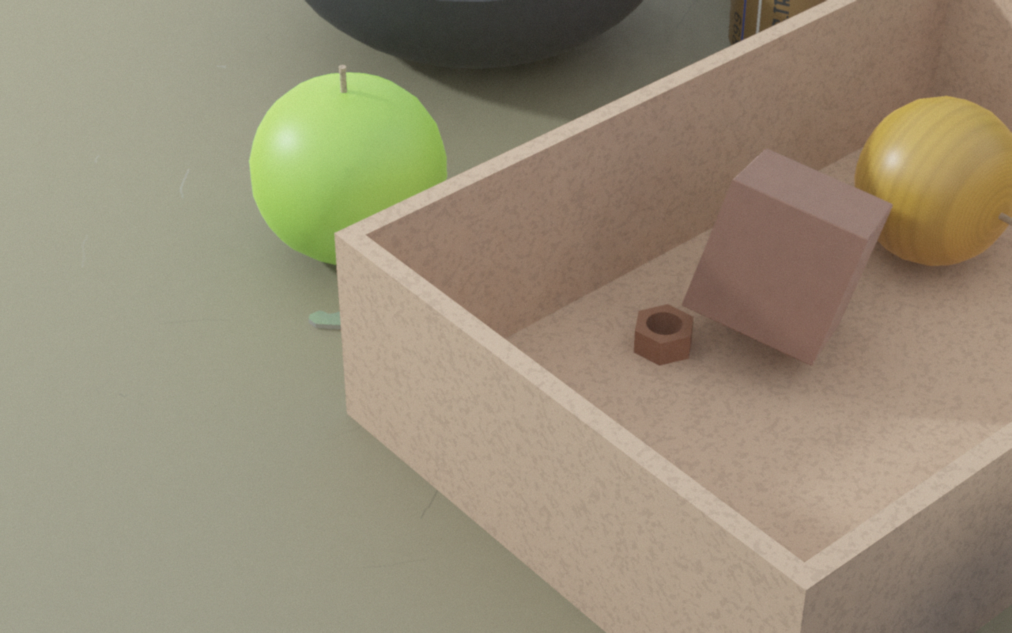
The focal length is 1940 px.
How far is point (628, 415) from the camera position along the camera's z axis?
65.0 cm

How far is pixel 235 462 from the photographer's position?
2.088 ft

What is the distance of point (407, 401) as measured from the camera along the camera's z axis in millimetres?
617

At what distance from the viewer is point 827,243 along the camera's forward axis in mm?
631

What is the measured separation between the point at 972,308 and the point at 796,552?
5.65 inches

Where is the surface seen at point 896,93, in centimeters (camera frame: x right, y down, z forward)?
(15.6, -8.9, 77.3)

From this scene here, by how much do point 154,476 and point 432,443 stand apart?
0.093 meters

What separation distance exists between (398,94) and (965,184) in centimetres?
20.2

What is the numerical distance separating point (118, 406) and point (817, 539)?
9.35 inches

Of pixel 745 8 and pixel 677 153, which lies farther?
pixel 745 8

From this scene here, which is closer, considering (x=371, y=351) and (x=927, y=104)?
(x=371, y=351)

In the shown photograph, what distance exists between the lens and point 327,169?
0.676 meters

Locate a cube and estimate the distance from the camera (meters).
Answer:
(786, 255), 0.637 meters

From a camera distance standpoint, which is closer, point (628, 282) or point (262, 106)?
point (628, 282)

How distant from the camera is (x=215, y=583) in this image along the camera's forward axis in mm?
594

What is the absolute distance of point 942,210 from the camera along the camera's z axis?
67.6 cm

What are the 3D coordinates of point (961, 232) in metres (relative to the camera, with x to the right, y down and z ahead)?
(0.160, -0.030, 0.681)

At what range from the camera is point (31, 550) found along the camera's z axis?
0.605 m
